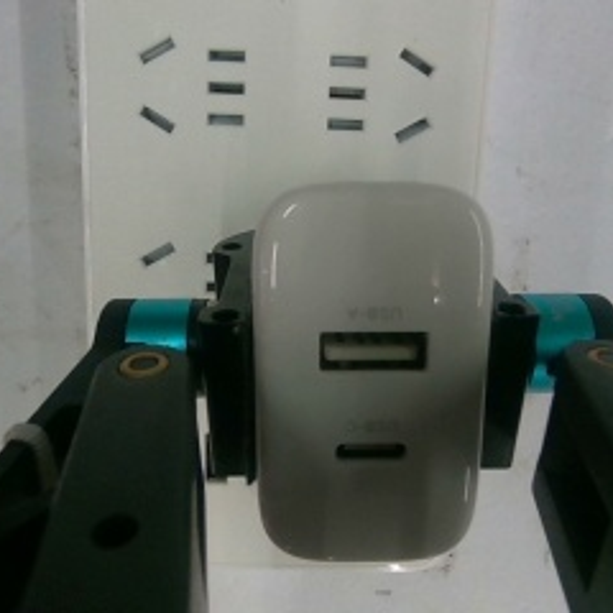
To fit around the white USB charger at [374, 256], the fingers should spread 3.5 centimetres.
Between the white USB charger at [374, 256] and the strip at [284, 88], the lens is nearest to the white USB charger.
